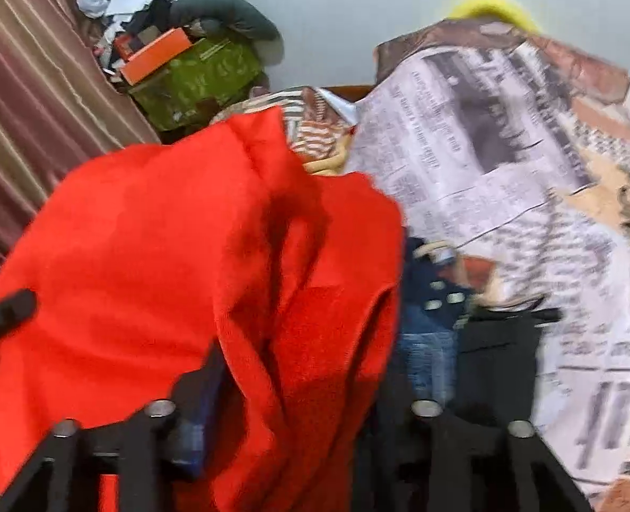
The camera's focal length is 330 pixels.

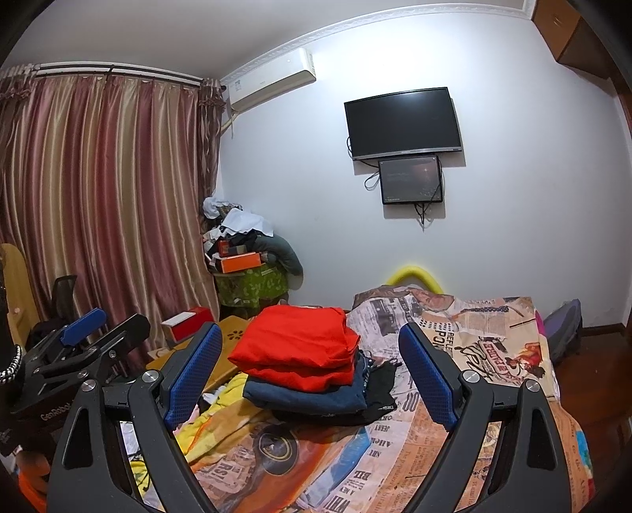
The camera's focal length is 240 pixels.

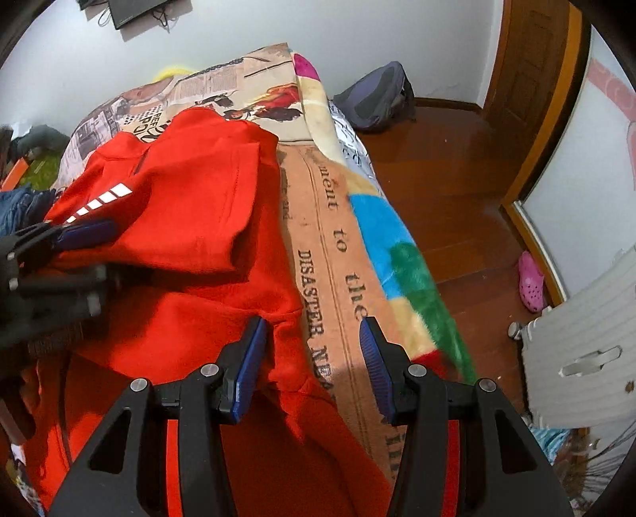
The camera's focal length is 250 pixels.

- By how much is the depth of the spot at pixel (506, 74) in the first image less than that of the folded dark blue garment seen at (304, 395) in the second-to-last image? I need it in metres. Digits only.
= 0.129
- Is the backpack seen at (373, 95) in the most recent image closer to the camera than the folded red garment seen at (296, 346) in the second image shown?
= No
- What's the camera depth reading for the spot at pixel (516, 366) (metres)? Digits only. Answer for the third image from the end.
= 0.162
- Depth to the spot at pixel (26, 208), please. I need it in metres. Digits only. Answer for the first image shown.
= 0.932
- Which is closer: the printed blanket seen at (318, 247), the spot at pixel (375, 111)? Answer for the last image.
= printed blanket seen at (318, 247)
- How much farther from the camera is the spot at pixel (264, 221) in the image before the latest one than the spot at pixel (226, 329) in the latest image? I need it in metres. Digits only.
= 1.661
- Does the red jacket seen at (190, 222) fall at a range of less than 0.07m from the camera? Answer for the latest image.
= No
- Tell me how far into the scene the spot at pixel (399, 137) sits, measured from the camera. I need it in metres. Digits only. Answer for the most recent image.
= 1.137
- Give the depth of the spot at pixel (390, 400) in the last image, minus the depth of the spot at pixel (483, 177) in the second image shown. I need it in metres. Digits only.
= -1.113
